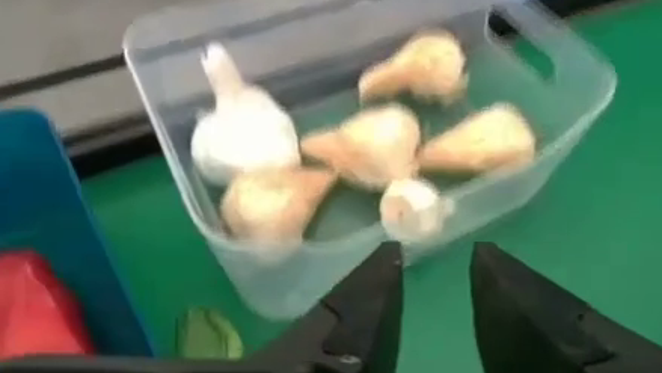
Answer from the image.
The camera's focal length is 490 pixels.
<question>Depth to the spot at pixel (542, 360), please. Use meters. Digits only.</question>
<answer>0.061</answer>
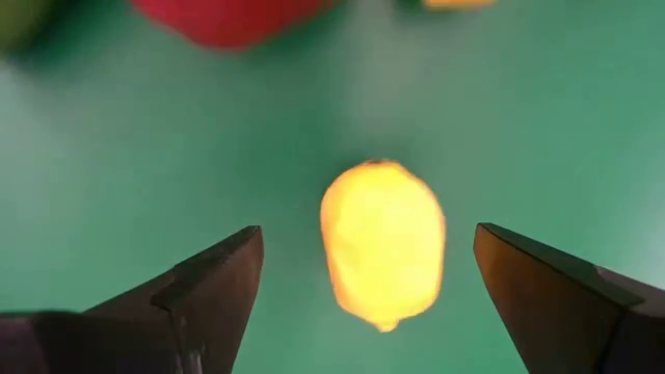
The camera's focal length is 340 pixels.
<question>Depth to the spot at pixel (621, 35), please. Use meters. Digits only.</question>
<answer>0.154</answer>
